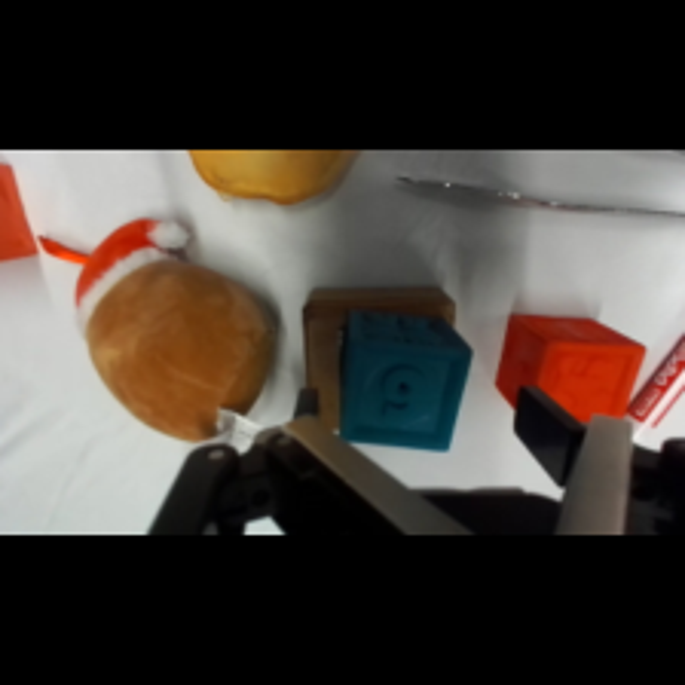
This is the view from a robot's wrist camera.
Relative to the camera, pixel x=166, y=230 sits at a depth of 0.213 m.
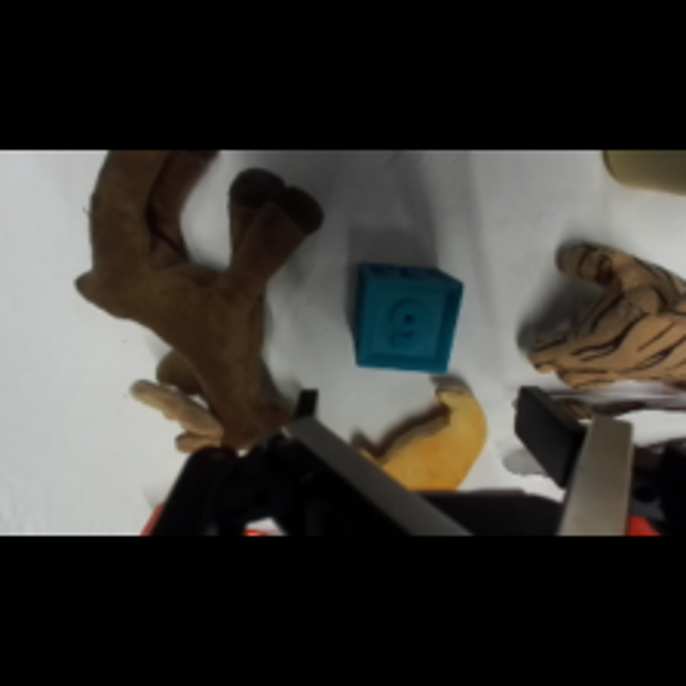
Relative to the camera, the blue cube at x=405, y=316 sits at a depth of 0.219 m.
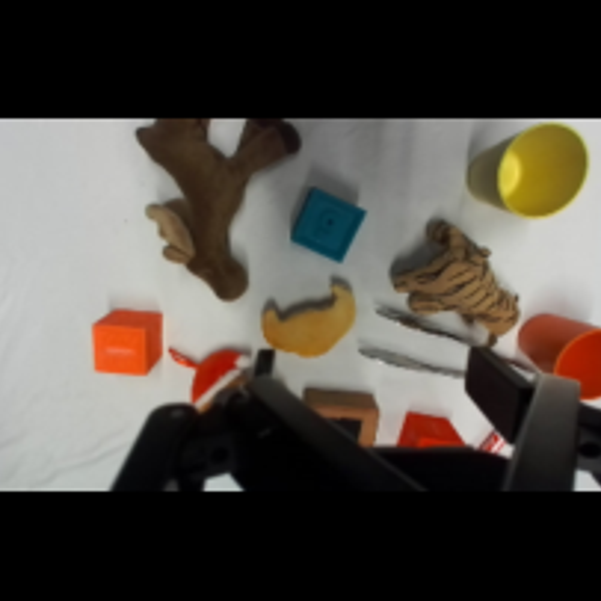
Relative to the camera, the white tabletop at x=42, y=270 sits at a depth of 0.407 m.
